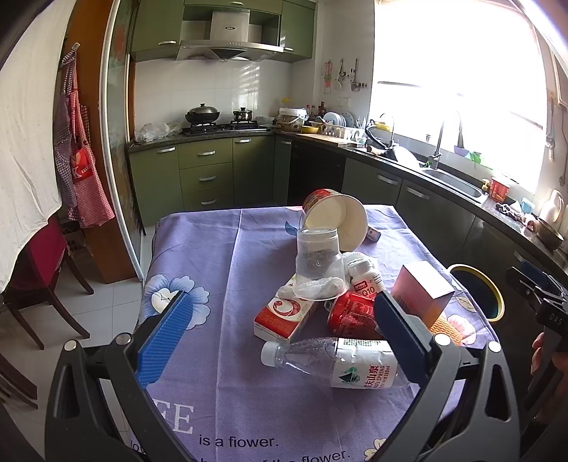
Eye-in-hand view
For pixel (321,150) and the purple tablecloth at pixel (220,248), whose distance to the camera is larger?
pixel (321,150)
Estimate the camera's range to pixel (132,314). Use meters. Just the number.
0.990
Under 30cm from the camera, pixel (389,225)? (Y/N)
N
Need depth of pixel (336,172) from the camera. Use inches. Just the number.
51.9
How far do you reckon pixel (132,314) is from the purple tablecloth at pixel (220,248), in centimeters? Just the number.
102.3
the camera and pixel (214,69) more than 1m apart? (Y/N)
Y
